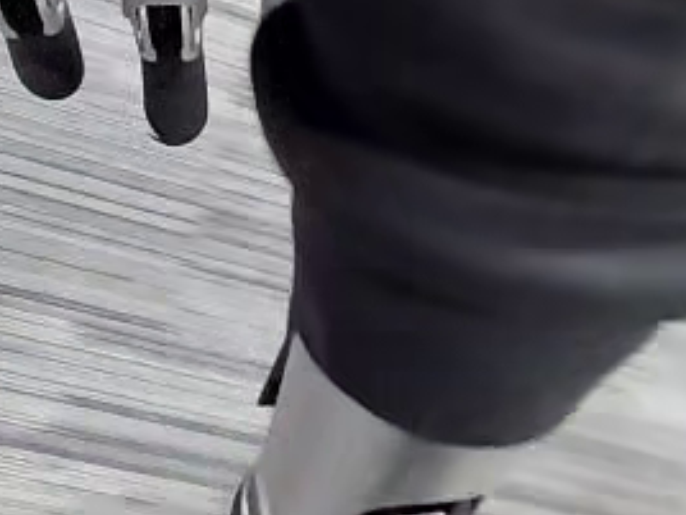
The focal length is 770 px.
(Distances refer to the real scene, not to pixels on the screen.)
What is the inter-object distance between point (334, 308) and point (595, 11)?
0.044m

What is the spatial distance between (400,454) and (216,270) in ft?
1.501

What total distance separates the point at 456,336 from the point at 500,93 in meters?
0.031

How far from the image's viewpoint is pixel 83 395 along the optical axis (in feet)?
1.683

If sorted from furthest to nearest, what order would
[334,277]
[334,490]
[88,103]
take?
[88,103]
[334,490]
[334,277]

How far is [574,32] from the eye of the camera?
6.4 centimetres

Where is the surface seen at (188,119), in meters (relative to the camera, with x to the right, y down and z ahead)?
(-0.048, -0.043, 0.235)

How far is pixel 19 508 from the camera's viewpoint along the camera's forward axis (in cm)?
48.7

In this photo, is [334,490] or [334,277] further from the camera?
[334,490]

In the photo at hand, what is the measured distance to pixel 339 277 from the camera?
0.089 m

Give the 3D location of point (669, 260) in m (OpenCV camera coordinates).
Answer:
(0.033, 0.000, 0.082)

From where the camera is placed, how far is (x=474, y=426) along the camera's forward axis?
0.332 feet

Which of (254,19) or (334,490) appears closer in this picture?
(334,490)

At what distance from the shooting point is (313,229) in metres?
0.088

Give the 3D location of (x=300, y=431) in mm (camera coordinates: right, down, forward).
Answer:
(-6, 25, 112)

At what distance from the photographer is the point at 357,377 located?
98 millimetres

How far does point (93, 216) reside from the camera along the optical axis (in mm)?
529

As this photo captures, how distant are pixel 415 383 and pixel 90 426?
46.4cm

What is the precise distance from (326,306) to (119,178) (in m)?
0.475

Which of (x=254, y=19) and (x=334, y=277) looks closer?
(x=334, y=277)

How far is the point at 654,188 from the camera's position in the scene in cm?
7.6

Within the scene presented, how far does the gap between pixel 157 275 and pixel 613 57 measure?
1.634 ft

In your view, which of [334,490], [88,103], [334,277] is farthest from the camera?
[88,103]
